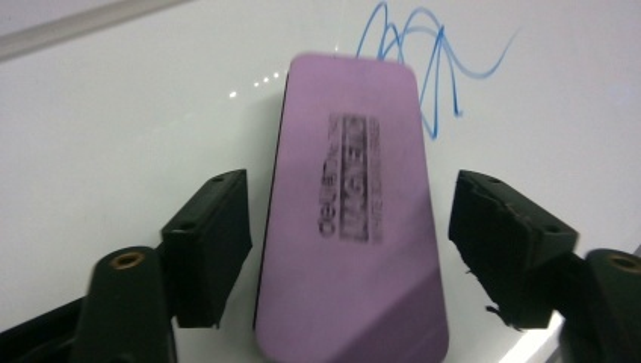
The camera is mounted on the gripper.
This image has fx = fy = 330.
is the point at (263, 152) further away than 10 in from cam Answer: no
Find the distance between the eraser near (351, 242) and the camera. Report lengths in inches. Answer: 3.2
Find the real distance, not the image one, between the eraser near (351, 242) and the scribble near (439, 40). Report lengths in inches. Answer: 6.1
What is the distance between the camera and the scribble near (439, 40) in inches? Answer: 7.4
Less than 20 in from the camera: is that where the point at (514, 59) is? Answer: yes
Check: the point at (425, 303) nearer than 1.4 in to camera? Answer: no
